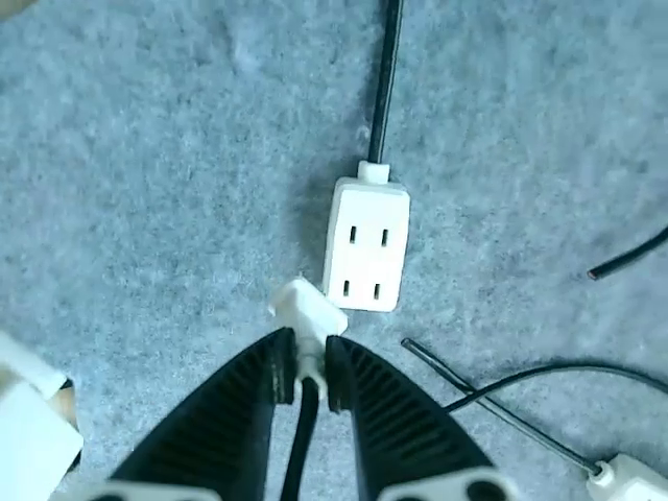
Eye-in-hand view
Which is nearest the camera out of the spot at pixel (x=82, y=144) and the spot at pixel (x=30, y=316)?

The spot at pixel (x=82, y=144).

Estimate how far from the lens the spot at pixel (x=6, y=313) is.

19.7 centimeters.

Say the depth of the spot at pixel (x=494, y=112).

17.8 centimeters.

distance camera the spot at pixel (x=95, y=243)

18.8 centimeters.

